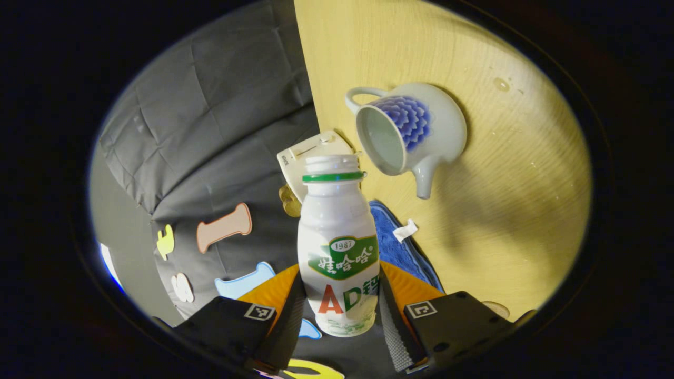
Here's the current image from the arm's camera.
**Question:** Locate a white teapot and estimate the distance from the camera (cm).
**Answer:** (416, 131), 8.1 centimeters

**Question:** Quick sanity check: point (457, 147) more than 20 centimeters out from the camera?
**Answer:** No

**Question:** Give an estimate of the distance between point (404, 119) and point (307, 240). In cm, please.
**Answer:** About 9.7 centimeters

